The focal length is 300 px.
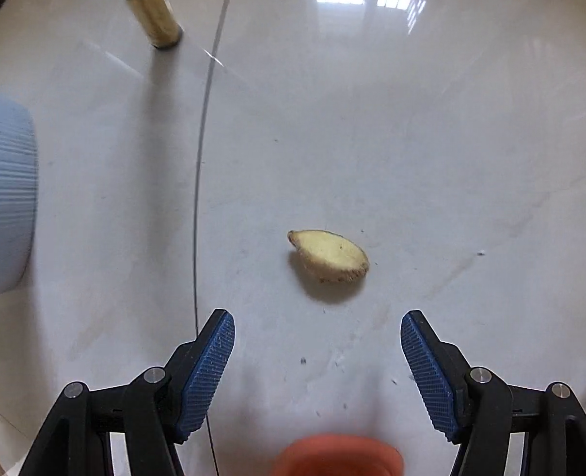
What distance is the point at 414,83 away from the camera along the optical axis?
0.182 metres

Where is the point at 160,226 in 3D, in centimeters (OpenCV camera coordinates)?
(-9.3, -0.8, 19.6)

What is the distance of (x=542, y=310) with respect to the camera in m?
0.169

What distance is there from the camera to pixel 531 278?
0.171m

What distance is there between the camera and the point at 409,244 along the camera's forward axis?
0.182 meters

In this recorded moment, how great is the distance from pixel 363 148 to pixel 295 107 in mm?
53

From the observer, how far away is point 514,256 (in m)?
0.173

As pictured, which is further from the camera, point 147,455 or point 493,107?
point 493,107

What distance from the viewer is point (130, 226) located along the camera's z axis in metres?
0.199

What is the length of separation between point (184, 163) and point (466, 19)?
10.17 inches

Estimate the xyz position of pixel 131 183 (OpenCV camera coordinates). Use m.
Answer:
(-0.121, -0.040, 0.199)

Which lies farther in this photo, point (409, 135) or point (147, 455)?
point (409, 135)

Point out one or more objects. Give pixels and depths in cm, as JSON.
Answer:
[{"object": "shiny white floor", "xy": [415, 146], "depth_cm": 18.3}]

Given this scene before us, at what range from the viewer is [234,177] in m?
0.192

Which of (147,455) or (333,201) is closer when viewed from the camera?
(147,455)

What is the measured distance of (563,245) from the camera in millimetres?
168

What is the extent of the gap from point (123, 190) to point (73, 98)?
4.94 inches

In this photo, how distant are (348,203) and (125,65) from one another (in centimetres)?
22.3
